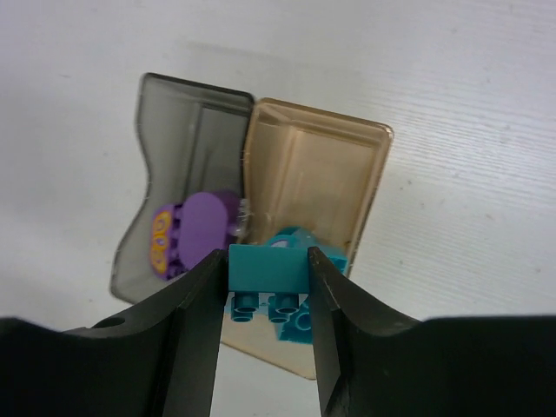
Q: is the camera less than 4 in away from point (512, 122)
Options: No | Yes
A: No
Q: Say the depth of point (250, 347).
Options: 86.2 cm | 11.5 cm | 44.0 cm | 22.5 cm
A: 22.5 cm
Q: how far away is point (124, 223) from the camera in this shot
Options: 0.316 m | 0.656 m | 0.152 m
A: 0.316 m
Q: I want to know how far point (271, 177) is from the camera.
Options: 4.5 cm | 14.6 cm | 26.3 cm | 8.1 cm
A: 26.3 cm
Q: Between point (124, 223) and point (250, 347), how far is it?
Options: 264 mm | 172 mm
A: 172 mm
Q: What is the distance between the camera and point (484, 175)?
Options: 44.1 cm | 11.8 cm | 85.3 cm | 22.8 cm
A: 22.8 cm
